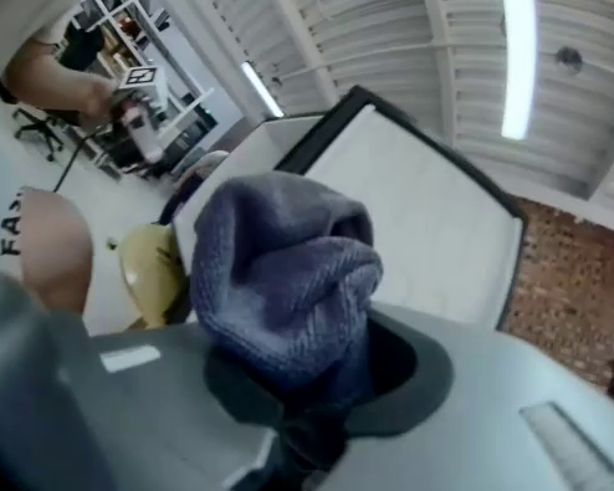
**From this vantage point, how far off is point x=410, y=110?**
Approximately 1507 mm.

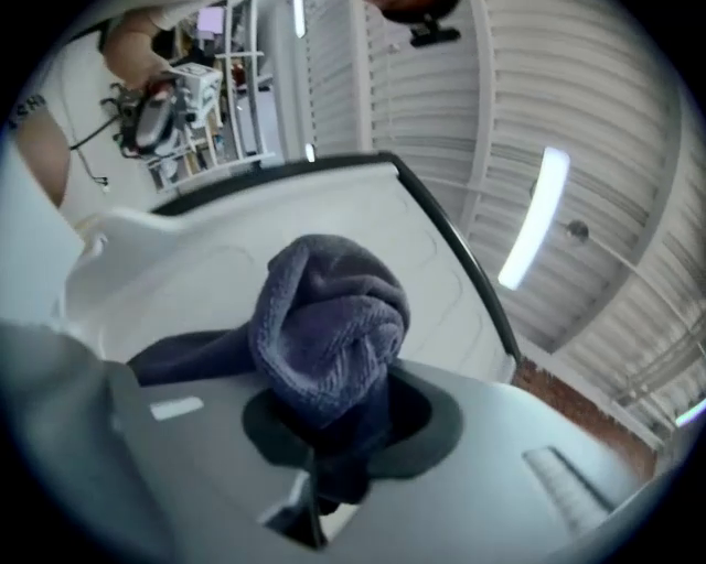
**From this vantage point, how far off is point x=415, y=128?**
Approximately 1448 mm.

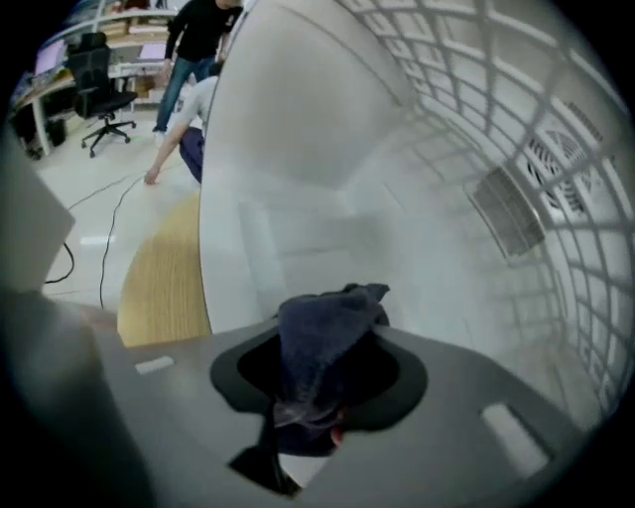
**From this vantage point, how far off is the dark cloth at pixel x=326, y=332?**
Approximately 75 mm.

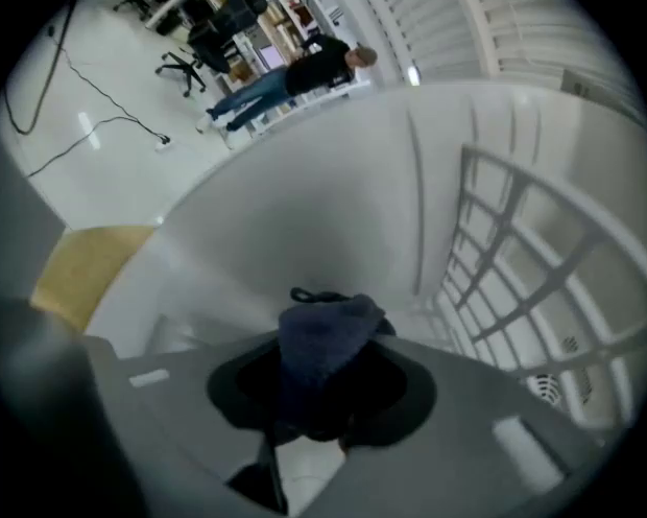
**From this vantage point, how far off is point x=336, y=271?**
Approximately 120 mm.

